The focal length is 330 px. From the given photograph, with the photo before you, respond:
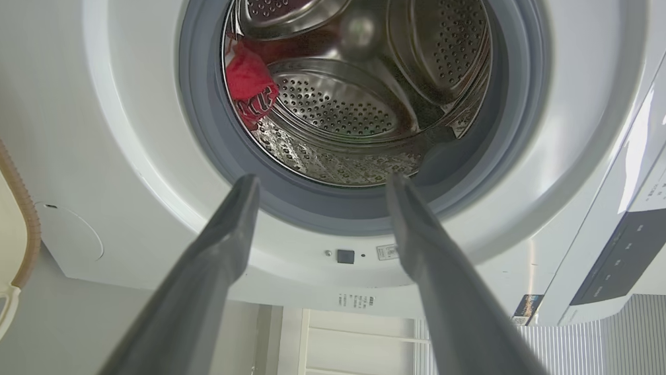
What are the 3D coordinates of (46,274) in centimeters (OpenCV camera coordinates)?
(-45.4, 13.9, 50.7)

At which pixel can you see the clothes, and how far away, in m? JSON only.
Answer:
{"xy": [250, 90], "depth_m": 0.461}

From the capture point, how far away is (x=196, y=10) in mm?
274

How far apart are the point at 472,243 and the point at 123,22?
433 millimetres

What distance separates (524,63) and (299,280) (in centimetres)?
35.1

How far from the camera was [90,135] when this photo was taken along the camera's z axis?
34.1cm

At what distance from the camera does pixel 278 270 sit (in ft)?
1.43

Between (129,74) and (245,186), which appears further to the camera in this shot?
(129,74)

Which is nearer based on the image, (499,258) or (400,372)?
(499,258)

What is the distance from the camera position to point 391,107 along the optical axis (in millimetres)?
709

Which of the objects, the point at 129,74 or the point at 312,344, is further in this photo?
the point at 312,344

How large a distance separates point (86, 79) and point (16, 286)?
225mm

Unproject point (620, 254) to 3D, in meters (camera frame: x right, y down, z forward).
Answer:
(0.329, 0.077, 0.372)

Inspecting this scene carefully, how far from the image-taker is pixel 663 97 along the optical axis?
10.32 inches

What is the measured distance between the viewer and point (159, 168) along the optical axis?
37.8 centimetres

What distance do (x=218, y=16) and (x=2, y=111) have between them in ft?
0.92

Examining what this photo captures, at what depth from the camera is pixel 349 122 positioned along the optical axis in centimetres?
74.2

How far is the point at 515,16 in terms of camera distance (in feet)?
0.83
